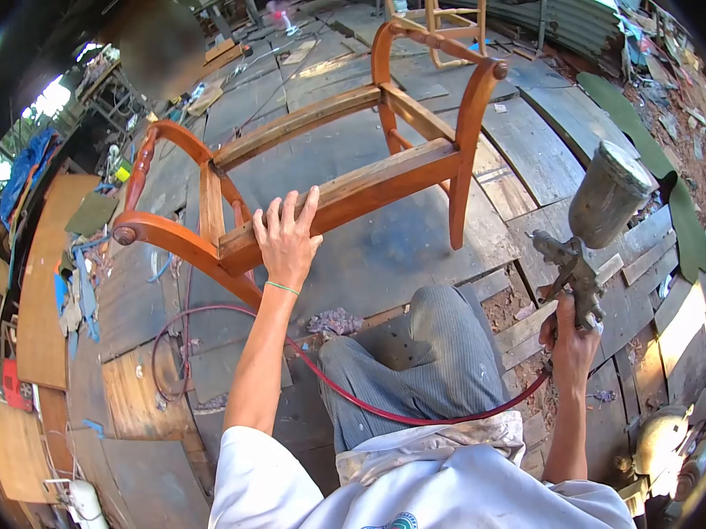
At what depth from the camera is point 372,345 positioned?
2.427 ft

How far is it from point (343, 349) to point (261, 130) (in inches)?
22.92

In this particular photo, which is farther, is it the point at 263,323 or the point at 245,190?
the point at 245,190

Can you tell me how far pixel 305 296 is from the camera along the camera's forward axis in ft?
2.73

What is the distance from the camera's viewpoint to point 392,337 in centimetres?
73.6

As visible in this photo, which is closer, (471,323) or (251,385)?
(251,385)

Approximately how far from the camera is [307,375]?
73.6cm

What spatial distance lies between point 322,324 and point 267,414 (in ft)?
1.45

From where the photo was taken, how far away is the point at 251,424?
11.58 inches

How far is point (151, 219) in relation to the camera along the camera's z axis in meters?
0.30

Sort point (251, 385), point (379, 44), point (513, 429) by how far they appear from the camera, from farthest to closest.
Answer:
point (379, 44)
point (513, 429)
point (251, 385)

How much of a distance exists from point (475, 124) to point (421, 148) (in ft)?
0.37

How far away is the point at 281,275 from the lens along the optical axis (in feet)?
1.34

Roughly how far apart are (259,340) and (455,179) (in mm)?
472

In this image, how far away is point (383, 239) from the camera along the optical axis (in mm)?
871

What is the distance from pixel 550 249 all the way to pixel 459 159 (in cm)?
26.6

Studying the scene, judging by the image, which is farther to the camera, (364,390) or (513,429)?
(364,390)

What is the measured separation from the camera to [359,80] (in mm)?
1300

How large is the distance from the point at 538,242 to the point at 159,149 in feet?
7.77

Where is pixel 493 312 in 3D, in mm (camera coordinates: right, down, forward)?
(451, 151, 772)

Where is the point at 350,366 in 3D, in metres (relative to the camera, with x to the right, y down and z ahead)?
(-0.004, 0.231, 0.582)

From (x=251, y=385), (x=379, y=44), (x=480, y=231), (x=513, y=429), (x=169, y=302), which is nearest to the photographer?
(x=251, y=385)

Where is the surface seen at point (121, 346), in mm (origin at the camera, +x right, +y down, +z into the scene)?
(-1160, 406, 936)
